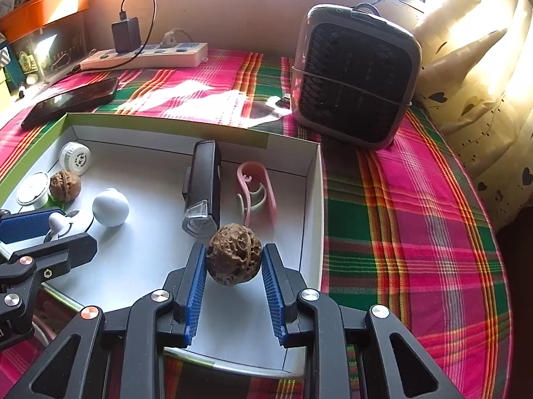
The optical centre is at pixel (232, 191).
Roughly where is the walnut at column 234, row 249 relative to the camera, in cm? Use x right, y down, z forward for the axes and give x, y, z.

(0.1, 2.7, 10.9)

Hey, could you tell me where the pink clip sits relative to the gripper camera? Give me x, y, z in cm, with the axes defined as x right, y down, z forward.

(1.5, -0.9, 16.3)

